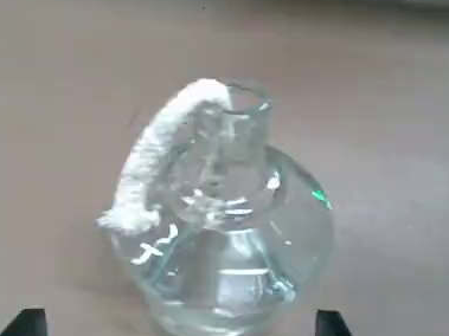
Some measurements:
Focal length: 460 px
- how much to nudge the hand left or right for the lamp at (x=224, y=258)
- Right by 1.4 cm
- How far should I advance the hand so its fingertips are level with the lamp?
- 0.7 cm
